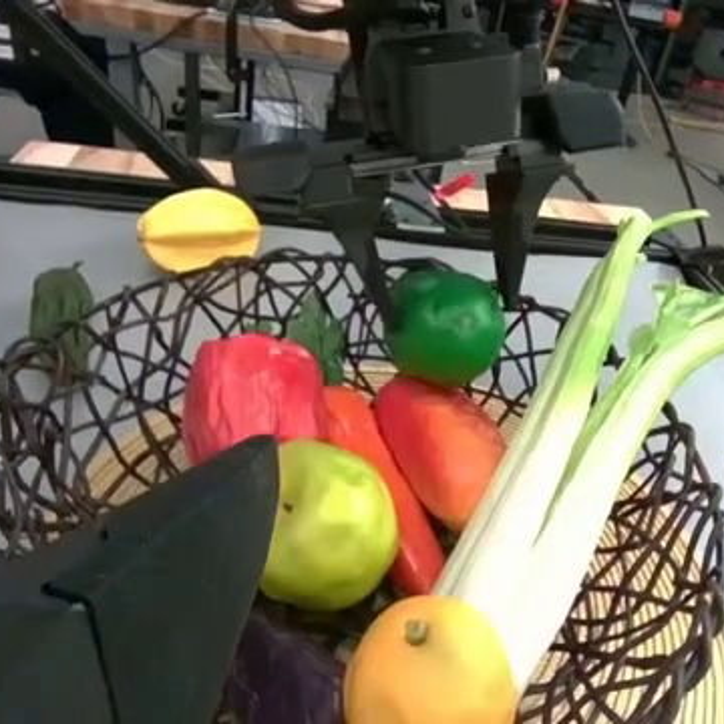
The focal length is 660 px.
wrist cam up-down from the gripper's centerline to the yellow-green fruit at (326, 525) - Down: 10cm.
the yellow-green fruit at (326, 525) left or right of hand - Left.
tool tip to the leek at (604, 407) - 22cm.
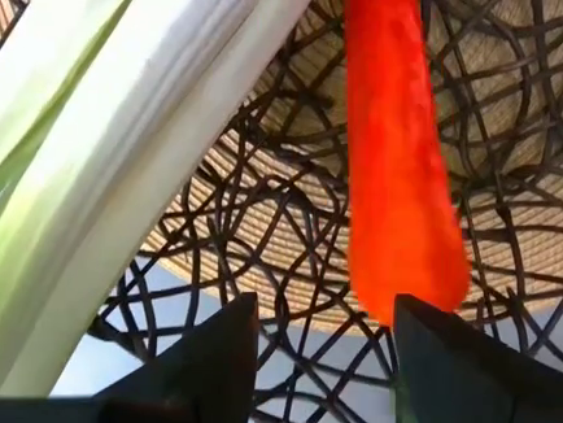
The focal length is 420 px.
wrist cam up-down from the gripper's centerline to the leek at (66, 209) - Up: 3cm.
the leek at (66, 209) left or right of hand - Left.
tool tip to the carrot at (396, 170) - 6cm.
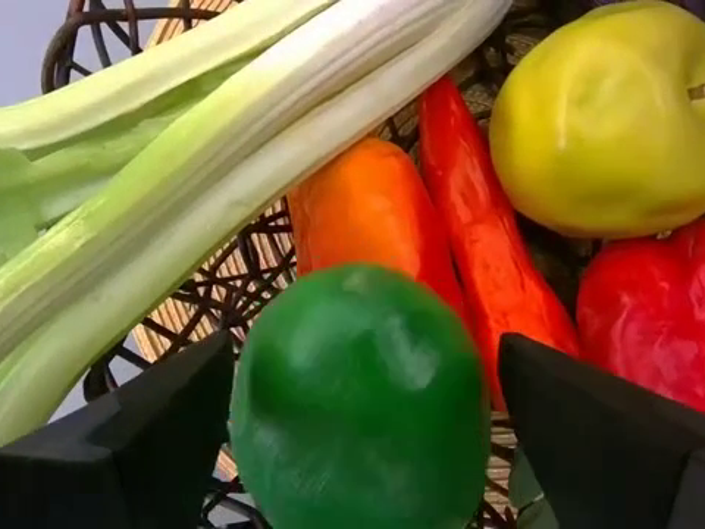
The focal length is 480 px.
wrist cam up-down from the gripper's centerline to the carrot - Up: 2cm.
